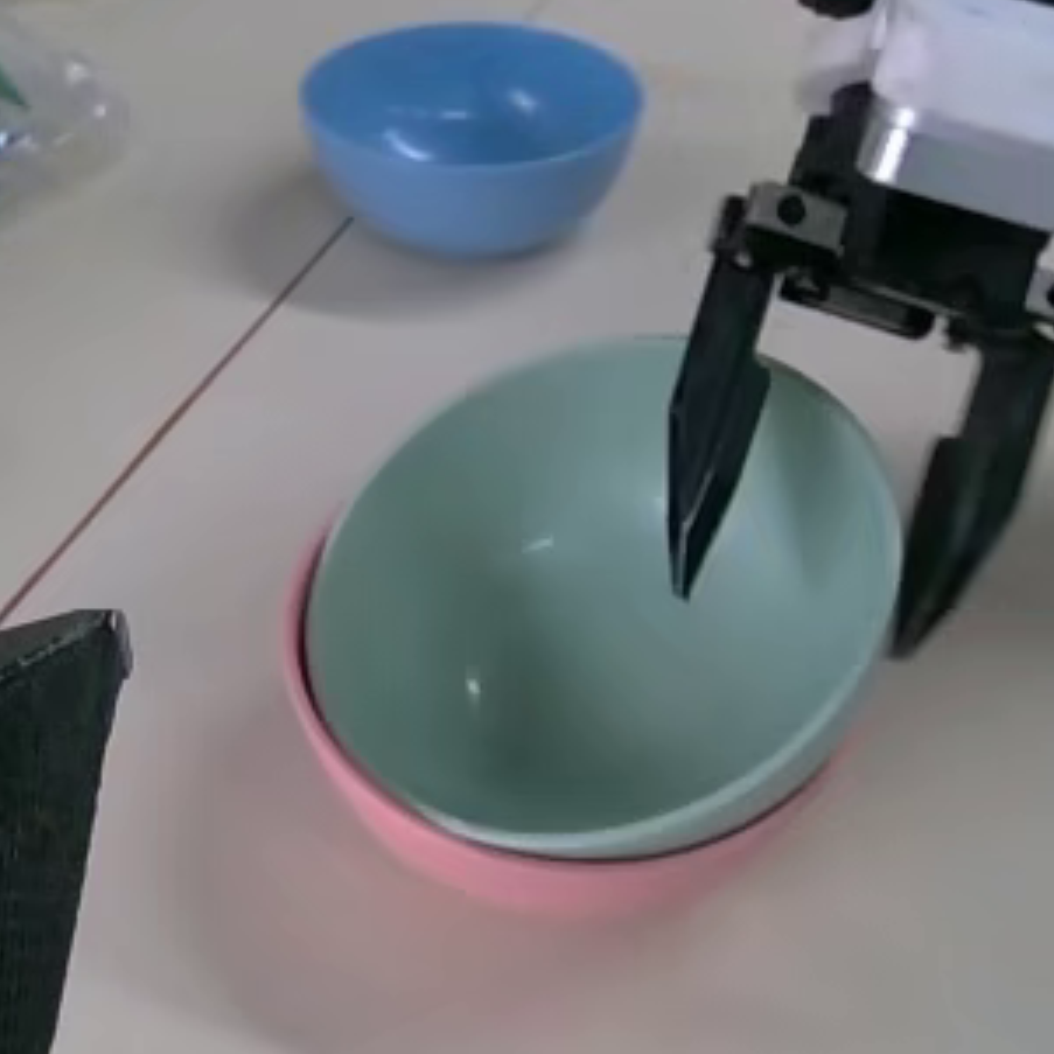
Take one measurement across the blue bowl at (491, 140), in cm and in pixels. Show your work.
Physical size ≈ 10.8 cm
Edge pixels: (309, 140), (632, 140)
Apparent size = 632 - 309 = 323 px
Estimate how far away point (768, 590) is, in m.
0.306
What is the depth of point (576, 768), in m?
0.311
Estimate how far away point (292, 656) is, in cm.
28.6
